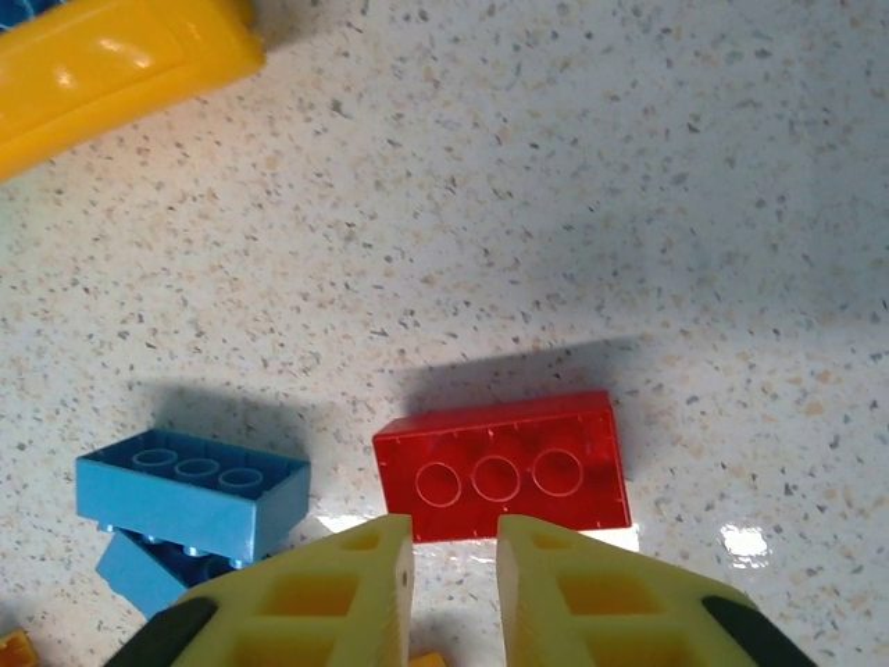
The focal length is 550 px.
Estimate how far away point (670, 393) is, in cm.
14.9
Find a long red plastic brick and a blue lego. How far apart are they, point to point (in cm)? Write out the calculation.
Long red plastic brick: at (542, 457), depth ≈ 14.0 cm
Blue lego: at (209, 496), depth ≈ 15.4 cm
Gap across the image ≈ 9.4 cm
Depth gap = 15.4 - 14.0 = 1.4 cm
Distance = √(gap across the image² + depth gap²) = √(9.4² + 1.4²) = 9.5 cm
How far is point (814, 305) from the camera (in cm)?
13.7
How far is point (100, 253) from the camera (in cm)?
18.9
